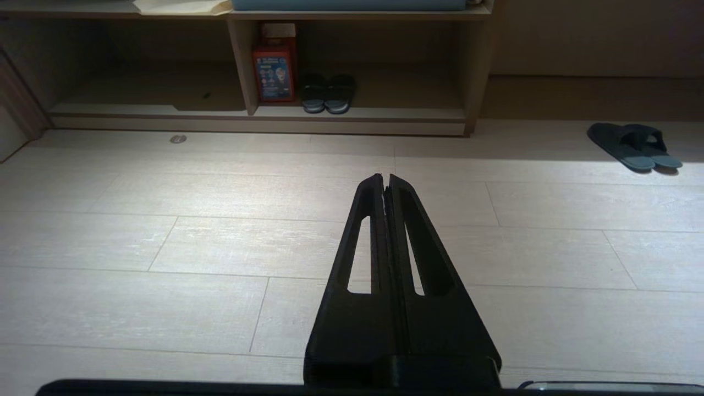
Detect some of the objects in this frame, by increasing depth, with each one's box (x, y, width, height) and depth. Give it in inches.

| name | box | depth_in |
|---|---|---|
| dark slipper | [587, 123, 69, 49] | 48.3 |
| dark slipper | [624, 124, 59, 44] | 48.5 |
| red box | [253, 47, 42, 55] | 50.6 |
| dark slipper | [324, 75, 32, 39] | 54.3 |
| dark slipper | [300, 74, 28, 39] | 54.5 |
| wooden shelf unit | [0, 0, 502, 135] | 60.9 |

